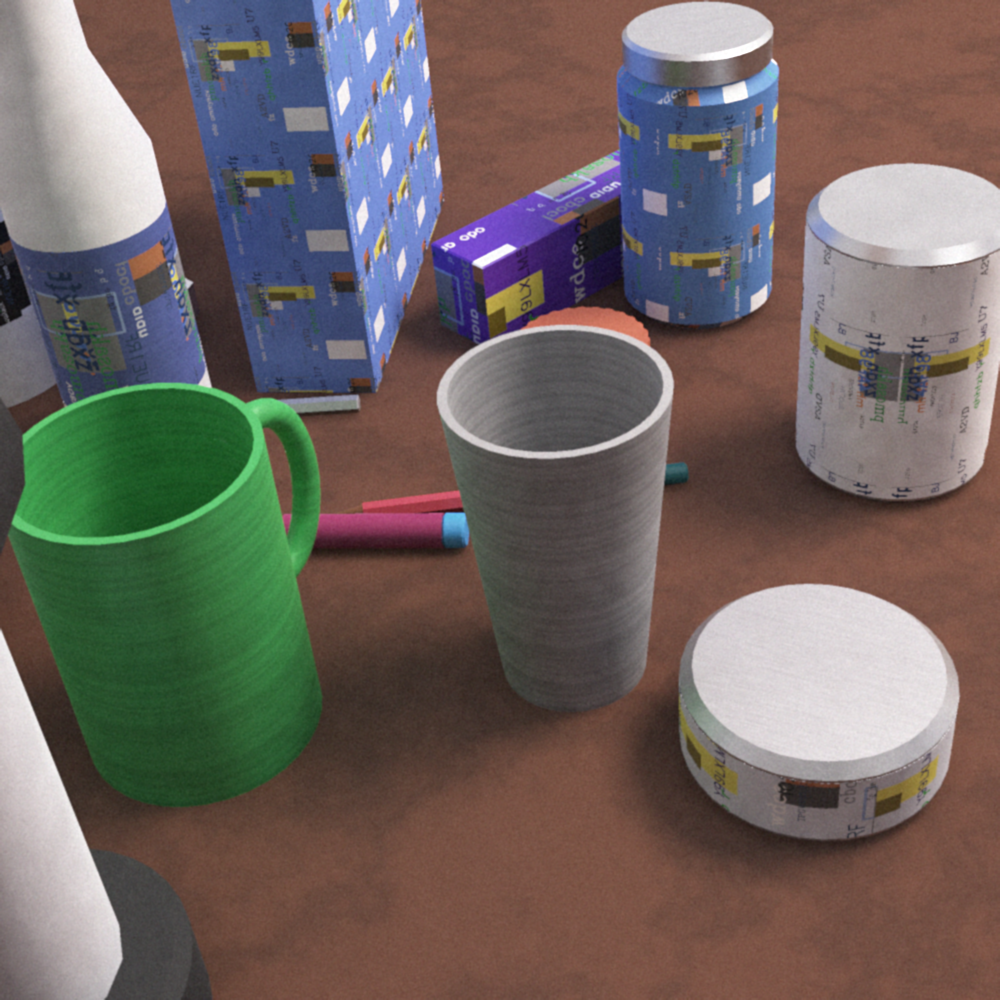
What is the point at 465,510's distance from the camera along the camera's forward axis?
18.20 inches

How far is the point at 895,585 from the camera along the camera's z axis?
53.3cm

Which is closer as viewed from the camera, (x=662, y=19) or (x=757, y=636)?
(x=757, y=636)

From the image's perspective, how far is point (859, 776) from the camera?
1.396ft

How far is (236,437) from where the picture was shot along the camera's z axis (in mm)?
471

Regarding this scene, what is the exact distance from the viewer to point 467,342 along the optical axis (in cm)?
68.8

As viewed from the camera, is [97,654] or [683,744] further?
[683,744]

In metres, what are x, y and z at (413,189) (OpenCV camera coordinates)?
(-0.043, -0.153, 0.727)

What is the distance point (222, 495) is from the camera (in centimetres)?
42.4

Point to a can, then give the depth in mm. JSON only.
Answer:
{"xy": [817, 711], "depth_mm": 442}

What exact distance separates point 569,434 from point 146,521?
14.7 centimetres

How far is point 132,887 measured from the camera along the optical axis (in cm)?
41.2

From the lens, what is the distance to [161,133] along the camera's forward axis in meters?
0.907

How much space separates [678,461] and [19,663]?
0.876ft

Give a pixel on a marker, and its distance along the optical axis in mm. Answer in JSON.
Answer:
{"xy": [389, 530], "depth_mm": 565}

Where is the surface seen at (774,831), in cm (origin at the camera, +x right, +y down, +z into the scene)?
(8.3, 10.0, 44.5)

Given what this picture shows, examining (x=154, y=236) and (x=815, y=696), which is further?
(x=154, y=236)

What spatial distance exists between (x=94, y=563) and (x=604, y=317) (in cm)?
31.1

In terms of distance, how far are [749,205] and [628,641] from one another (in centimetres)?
24.4
